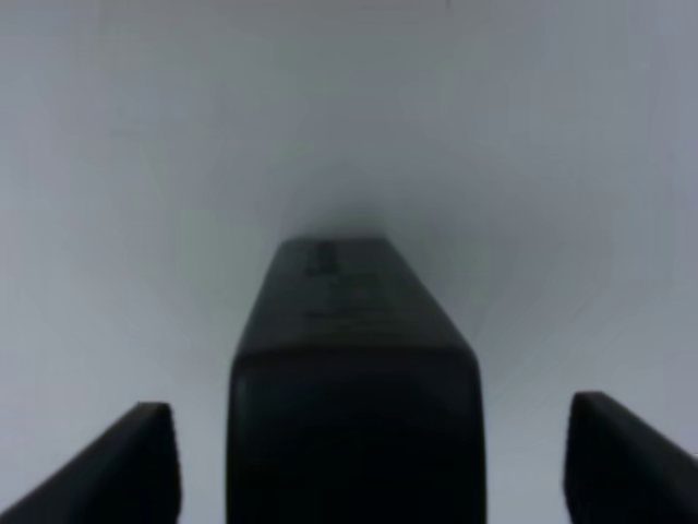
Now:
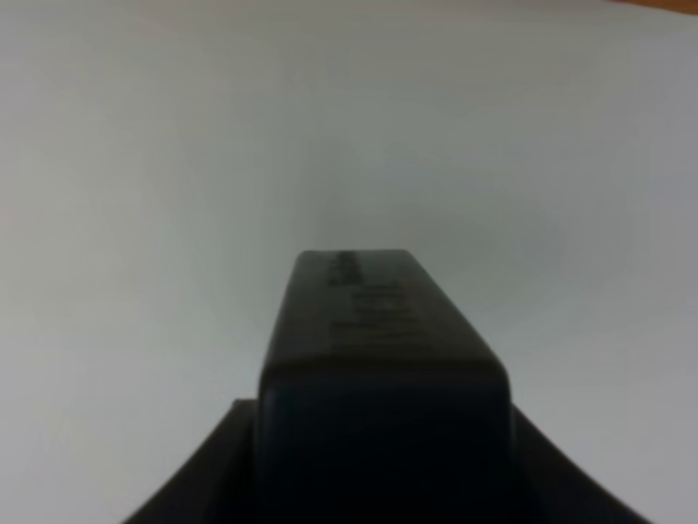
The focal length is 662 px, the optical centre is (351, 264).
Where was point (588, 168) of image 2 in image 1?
[513, 134]
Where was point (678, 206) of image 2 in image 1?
[628, 173]
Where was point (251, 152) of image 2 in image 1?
[85, 140]
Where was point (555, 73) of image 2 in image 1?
[463, 18]
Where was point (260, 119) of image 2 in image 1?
[92, 98]
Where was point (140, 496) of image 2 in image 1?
on the gripper
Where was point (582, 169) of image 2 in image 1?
[506, 136]
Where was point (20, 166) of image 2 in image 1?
out of view
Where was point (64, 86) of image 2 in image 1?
out of view
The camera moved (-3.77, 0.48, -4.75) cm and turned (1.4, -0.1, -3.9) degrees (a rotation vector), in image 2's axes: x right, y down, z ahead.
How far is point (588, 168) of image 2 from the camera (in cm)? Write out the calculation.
Same point in image 1: (513, 134)
Lens distortion: small
With the camera's turn undone = (513, 134) rotated by (-1.4, 0.1, 3.9) degrees = (521, 162)
Disparity in x = 521 - 588 = -67 px
Pixels from centre = 521 - 351 = 170 px
Depth = (focal length * move right - pixels from centre * move ahead) / disparity = (662 * (-3.77) - 170 * (-4.75)) / (-67) = (-2495.74 - (-807.5)) / (-67) = -1688.24 / (-67) = 25.2 cm
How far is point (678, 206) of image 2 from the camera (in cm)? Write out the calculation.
Same point in image 1: (628, 173)
Lens distortion: small
With the camera's turn undone = (628, 173) rotated by (-1.4, 0.1, 3.9) degrees = (634, 208)
Disparity in x = 634 - 678 = -44 px
Pixels from centre = 634 - 351 = 283 px
Depth = (focal length * move right - pixels from centre * move ahead) / disparity = (662 * (-3.77) - 283 * (-4.75)) / (-44) = (-2495.74 - (-1344.25)) / (-44) = -1151.49 / (-44) = 26.2 cm
